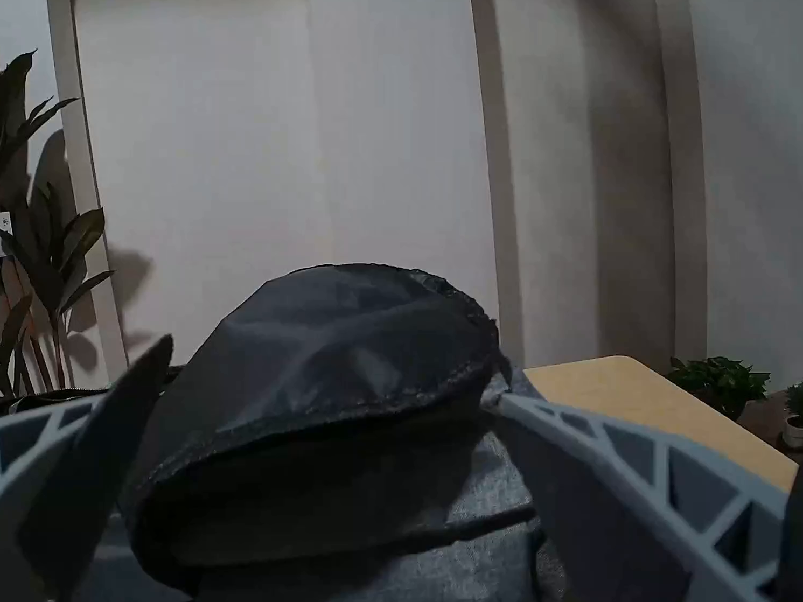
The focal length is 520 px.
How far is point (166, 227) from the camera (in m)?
1.792
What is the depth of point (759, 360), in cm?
177.4
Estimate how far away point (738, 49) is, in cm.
160.4
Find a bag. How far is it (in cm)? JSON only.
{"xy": [328, 583], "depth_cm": 19.9}
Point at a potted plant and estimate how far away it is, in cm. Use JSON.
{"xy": [726, 383], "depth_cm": 150.4}
